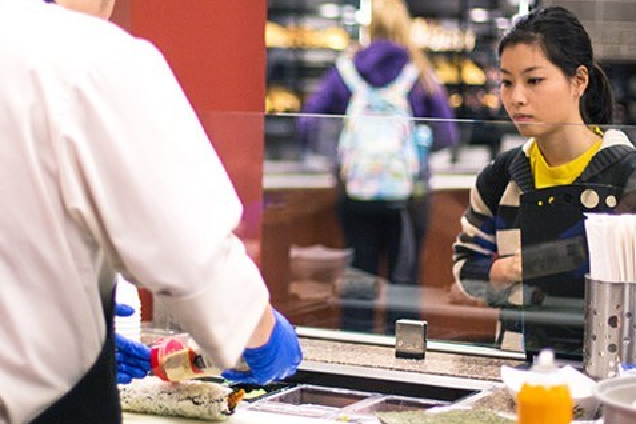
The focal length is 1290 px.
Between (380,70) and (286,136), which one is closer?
(286,136)

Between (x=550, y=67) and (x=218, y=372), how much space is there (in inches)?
40.1

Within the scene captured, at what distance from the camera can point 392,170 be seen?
11.6 feet

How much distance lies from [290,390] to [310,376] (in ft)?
0.24

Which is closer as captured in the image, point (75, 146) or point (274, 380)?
point (75, 146)

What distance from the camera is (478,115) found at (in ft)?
27.2

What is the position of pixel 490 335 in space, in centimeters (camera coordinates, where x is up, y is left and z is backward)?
(-26, -36, -272)

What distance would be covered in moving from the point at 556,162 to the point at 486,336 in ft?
1.36

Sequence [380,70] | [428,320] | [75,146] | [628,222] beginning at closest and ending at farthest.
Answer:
[75,146] → [628,222] → [428,320] → [380,70]

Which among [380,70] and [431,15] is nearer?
[380,70]

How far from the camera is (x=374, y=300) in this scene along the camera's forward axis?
325 cm

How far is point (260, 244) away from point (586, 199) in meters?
0.89

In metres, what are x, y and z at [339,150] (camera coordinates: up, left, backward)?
(0.16, -0.06, -3.44)

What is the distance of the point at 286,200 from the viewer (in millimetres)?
3290

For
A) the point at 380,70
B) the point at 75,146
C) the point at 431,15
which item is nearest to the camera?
the point at 75,146

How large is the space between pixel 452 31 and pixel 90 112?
6752 mm

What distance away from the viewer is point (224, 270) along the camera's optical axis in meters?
1.78

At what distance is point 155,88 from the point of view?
1748mm

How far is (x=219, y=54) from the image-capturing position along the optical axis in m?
3.08

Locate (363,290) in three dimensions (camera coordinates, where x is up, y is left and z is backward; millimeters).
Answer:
(-198, -115, -3307)

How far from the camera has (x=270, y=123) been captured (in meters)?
2.98

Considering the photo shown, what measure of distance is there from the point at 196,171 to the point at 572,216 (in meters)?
1.03

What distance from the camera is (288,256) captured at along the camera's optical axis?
10.5 feet
